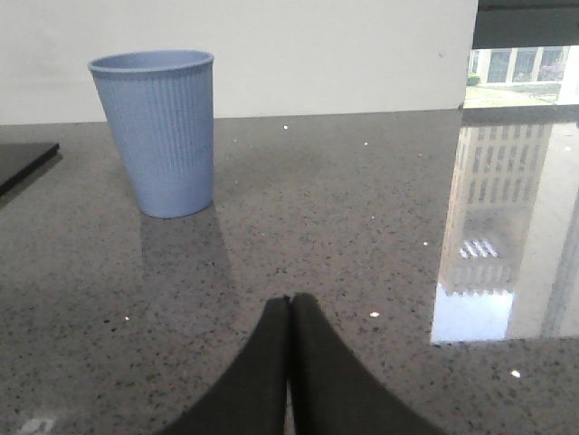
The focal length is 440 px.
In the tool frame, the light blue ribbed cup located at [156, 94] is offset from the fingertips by 8cm to the left, 4cm up and 18cm forward.
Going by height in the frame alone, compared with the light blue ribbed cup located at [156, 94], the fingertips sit lower.
